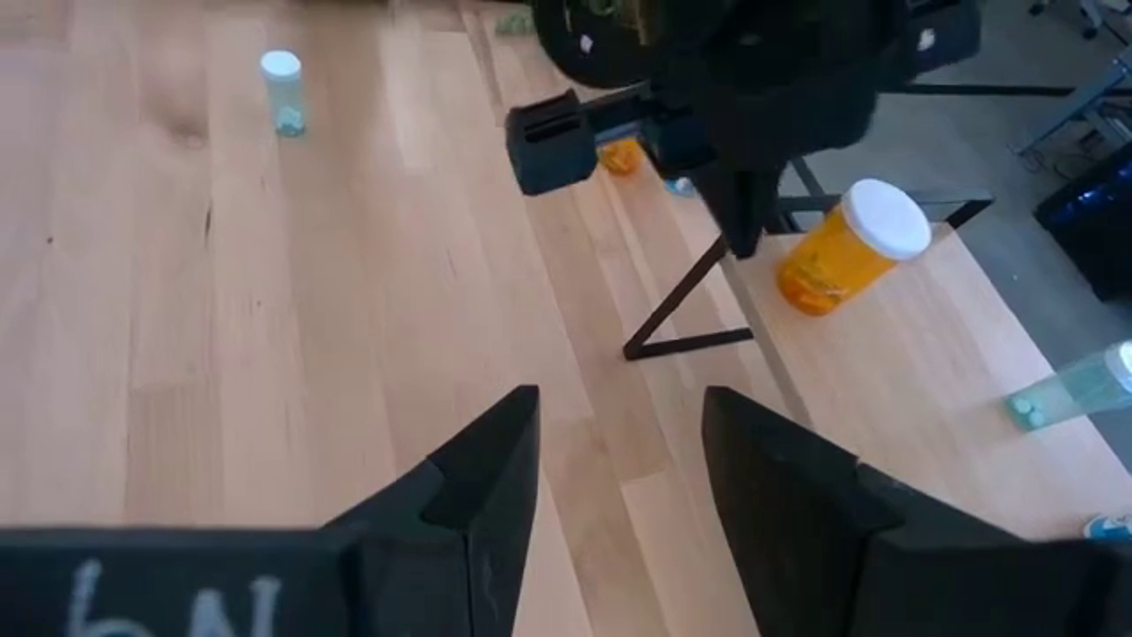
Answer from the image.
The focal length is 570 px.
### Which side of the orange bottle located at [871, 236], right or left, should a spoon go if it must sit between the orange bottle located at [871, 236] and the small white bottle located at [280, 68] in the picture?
left

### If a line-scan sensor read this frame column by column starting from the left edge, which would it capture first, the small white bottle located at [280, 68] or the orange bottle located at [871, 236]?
the small white bottle

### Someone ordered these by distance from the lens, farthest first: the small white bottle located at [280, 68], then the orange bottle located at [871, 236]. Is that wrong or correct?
correct

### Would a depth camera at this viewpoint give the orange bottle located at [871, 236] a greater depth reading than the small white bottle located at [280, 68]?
no

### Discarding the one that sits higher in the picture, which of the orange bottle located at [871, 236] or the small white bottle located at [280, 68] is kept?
the orange bottle

